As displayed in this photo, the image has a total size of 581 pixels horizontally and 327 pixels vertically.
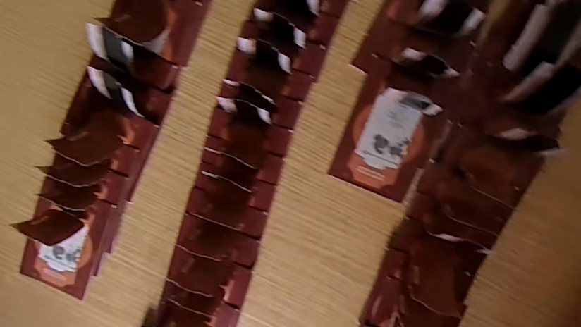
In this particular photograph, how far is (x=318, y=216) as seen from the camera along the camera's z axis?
0.274 m

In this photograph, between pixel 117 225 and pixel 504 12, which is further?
pixel 117 225

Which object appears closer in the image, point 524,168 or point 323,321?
point 524,168

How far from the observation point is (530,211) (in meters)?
0.257

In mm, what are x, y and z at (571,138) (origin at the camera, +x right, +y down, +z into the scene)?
(179, -16, 252)

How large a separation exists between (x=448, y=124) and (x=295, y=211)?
0.385 ft

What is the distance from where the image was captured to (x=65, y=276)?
297 millimetres

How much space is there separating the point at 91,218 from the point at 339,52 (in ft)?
0.687

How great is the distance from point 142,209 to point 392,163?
0.180 metres

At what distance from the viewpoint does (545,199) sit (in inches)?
10.08

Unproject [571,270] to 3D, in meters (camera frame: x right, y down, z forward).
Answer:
(0.185, 0.071, 0.260)

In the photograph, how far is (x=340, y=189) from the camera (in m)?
0.269

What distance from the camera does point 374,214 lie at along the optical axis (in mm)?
270

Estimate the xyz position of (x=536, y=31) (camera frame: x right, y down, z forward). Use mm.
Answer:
(143, -77, 229)

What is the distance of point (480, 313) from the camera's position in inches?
10.58

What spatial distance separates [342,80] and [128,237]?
19.1 centimetres

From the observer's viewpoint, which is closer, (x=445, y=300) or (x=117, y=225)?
(x=445, y=300)

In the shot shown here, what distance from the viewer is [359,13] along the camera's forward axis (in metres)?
0.256

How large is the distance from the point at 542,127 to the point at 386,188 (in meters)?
0.100

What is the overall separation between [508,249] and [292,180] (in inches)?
5.95

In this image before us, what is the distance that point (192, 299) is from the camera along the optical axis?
0.253 meters
